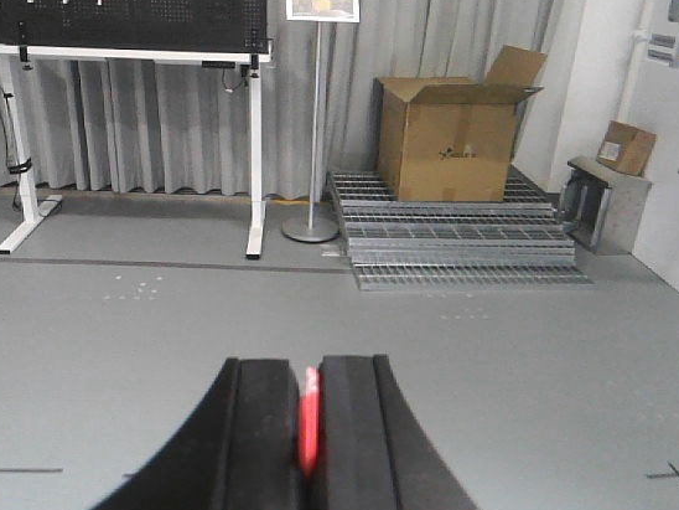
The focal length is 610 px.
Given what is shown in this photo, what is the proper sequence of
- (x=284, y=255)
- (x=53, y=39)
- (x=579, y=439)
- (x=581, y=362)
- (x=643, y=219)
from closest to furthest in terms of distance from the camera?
(x=579, y=439) < (x=581, y=362) < (x=53, y=39) < (x=284, y=255) < (x=643, y=219)

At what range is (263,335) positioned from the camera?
2.030m

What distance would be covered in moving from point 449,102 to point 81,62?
169.8cm

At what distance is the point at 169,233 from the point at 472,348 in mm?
1436

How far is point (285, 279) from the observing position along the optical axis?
241.0cm

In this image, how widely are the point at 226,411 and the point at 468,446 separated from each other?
64.64 inches

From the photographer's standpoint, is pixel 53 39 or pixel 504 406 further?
pixel 53 39

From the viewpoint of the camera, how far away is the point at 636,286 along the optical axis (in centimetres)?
258.2

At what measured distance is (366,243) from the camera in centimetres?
250.0

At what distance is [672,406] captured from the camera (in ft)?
6.111

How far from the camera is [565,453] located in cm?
163.8

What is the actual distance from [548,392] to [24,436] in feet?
4.788

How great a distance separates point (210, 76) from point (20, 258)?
3.930 feet

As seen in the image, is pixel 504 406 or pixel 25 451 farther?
pixel 504 406

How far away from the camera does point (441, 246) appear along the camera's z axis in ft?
8.335

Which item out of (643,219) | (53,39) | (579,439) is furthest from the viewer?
(643,219)

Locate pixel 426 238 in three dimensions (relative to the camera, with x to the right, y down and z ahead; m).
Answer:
(0.357, -0.067, 2.530)

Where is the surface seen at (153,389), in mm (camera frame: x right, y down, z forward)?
(-534, 384, 1739)

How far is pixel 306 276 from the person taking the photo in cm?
244.6

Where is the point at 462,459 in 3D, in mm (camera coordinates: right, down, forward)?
(310, 517, 1587)

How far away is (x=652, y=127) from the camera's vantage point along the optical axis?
2746 mm

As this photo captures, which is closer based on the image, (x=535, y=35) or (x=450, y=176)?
(x=450, y=176)

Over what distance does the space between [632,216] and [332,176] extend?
1369 mm
